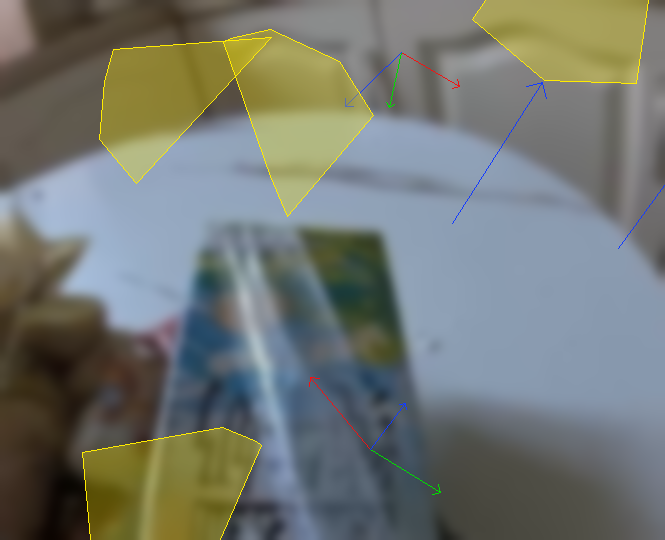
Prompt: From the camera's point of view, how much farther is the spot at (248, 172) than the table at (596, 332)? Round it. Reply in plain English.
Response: About 0.16m.

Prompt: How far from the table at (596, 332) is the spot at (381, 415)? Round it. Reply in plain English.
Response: It comes to 0.10m.

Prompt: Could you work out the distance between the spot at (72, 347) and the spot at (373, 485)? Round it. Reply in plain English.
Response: The distance is about 0.11m.

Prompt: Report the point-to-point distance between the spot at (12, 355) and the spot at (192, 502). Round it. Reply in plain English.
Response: Approximately 0.10m.

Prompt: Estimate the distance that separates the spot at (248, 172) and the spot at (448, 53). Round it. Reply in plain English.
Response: Around 0.44m.

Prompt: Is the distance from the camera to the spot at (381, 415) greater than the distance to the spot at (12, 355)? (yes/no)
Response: No.

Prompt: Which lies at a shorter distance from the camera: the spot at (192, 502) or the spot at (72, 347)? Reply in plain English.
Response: It's the spot at (192, 502).

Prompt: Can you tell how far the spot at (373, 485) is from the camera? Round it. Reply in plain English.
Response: 0.08m or so.

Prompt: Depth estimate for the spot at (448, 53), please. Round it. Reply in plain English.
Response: Close to 0.65m.

